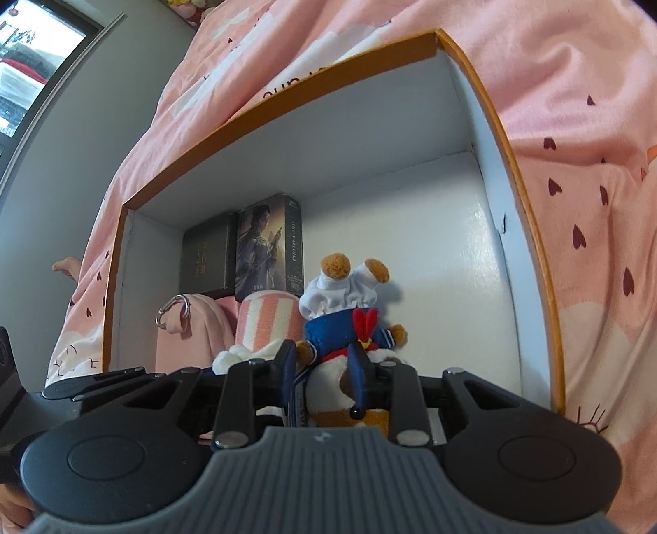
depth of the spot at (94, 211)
108.3 cm
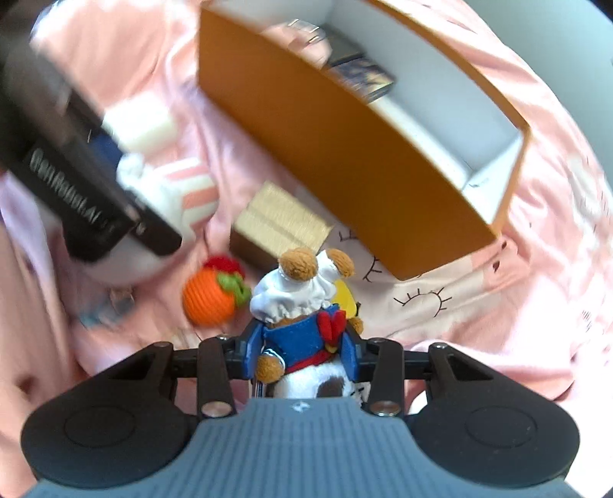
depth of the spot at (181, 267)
21.7 cm
